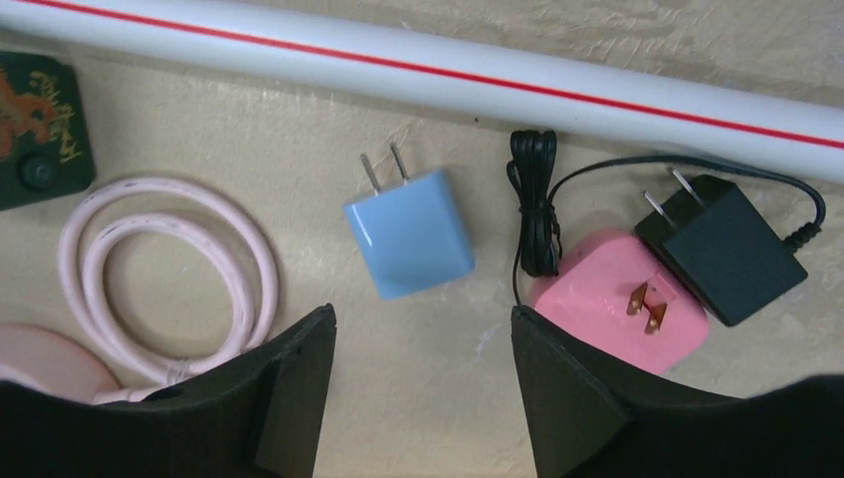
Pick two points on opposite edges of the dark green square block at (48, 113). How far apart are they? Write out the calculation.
Physical span: about 5.7 cm
Opposite edges: (48, 57), (48, 199)
Span in the image = 199 - 57 = 142 px
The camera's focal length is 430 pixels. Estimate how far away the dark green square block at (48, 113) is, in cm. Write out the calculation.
Distance = focal length * physical span / span in the image = 430 * 5.7 / 142 = 17.3 cm
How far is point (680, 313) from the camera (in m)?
0.178
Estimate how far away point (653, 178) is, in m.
0.177
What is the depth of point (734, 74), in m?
0.163
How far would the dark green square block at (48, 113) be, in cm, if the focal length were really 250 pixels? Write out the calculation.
Distance = focal length * physical span / span in the image = 250 * 5.7 / 142 = 10.0 cm
